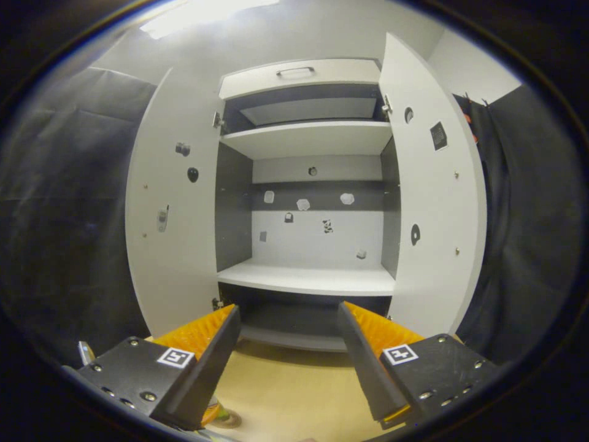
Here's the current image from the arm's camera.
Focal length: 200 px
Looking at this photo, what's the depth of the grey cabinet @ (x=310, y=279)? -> 56.5 centimeters
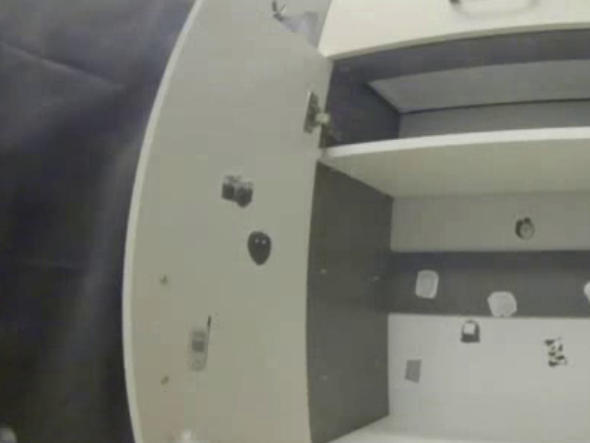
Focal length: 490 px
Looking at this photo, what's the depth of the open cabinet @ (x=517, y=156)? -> 53.6 centimeters
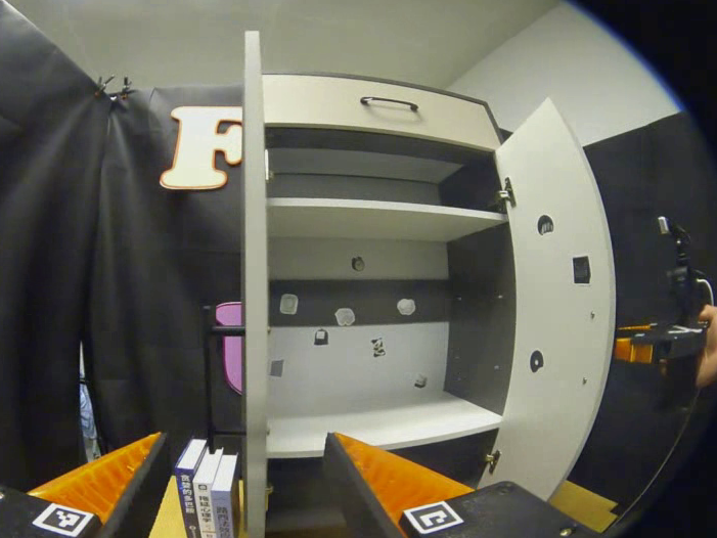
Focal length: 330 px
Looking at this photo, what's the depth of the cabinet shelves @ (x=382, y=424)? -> 59.9 centimeters
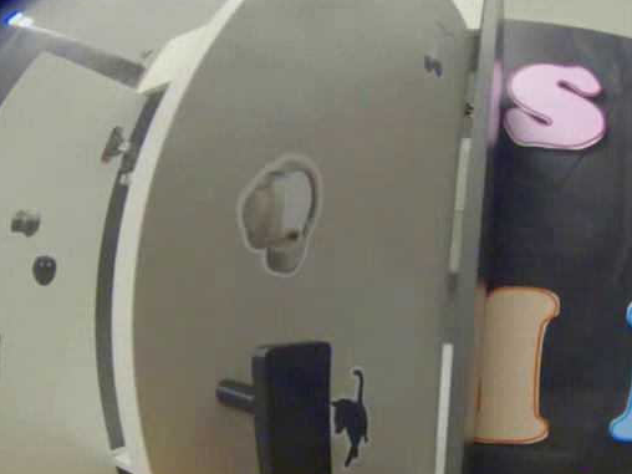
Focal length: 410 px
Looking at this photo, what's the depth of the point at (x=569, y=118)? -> 62.8 centimeters
